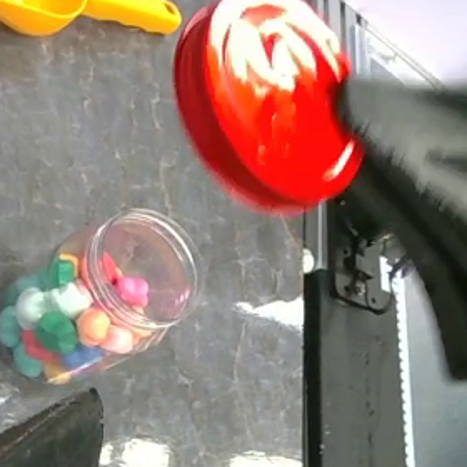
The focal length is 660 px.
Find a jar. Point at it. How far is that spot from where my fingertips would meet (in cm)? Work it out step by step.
Where the fingertips would meet: pixel (287, 403), depth ≈ 14.9 cm
Jar: pixel (120, 281), depth ≈ 35.5 cm
Forward = object depth - fingertip depth = 35.5 - 14.9 = 20.6 cm
Right of the fingertips ≈ -9.3 cm
Down from the fingertips ≈ -4.0 cm
Straight-line distance = √(forward² + right² + down²) = √(20.6² + (-9.3)² + (-4.0)²) = 23.0 cm
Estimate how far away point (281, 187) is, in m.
0.18
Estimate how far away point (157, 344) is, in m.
0.47
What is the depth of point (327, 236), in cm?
64.3
